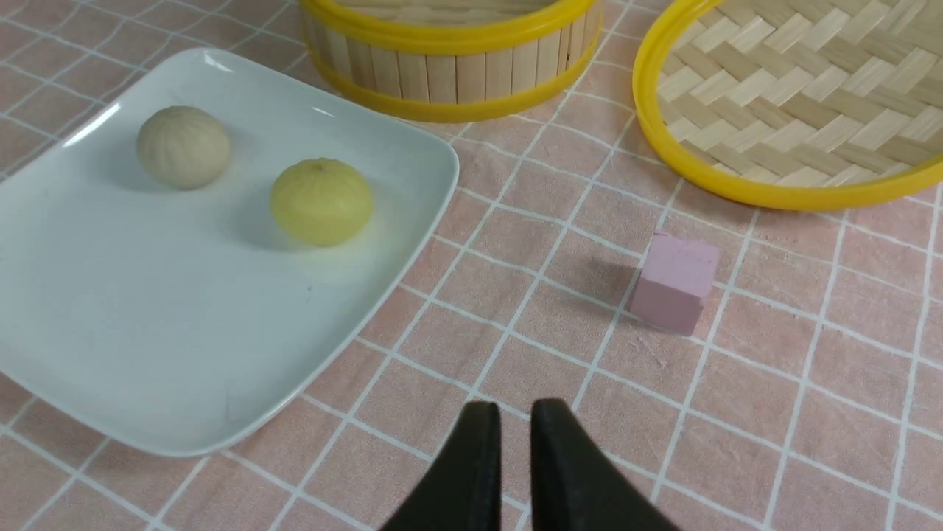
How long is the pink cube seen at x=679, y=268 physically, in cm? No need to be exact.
5 centimeters
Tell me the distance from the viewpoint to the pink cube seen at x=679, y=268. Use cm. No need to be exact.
34 centimeters
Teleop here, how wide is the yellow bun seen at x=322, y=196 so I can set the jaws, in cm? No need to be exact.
5 centimeters
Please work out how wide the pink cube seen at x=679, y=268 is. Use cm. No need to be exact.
3 centimeters
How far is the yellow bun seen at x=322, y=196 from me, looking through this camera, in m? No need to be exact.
0.35 meters
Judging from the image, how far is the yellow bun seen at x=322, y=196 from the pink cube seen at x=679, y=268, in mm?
189 millimeters
